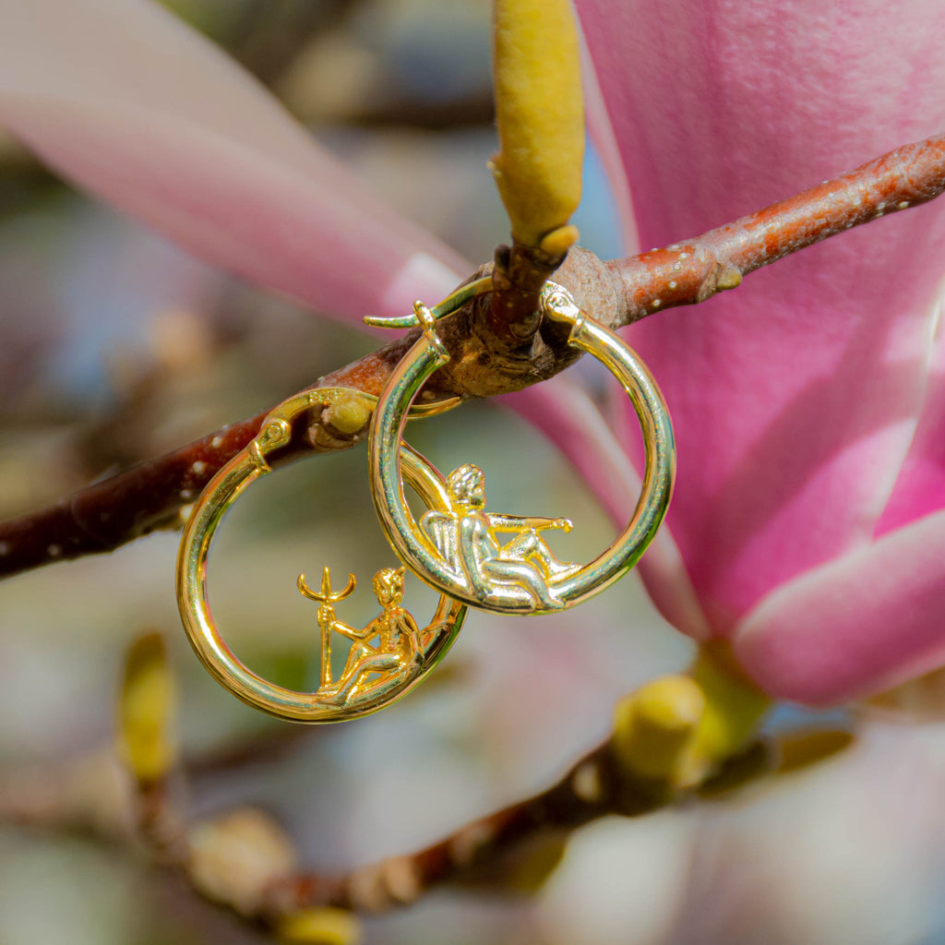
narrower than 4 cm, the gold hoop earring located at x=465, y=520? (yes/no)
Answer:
Yes.
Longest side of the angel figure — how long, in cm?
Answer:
It measures roughly 1.2 cm.
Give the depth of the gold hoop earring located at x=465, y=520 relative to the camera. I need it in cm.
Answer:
Roughly 11.4 cm.
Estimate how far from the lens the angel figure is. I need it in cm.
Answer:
About 11.2 cm.
